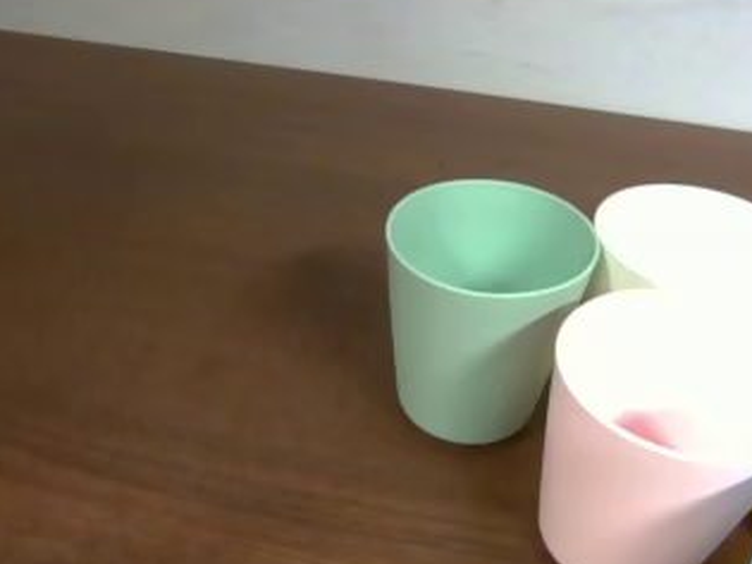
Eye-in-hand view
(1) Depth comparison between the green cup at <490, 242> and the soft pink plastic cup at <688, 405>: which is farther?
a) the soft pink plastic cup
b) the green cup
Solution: b
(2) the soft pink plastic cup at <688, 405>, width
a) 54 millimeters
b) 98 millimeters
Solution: b
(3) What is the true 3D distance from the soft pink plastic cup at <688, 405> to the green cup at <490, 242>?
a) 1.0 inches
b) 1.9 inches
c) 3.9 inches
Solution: c
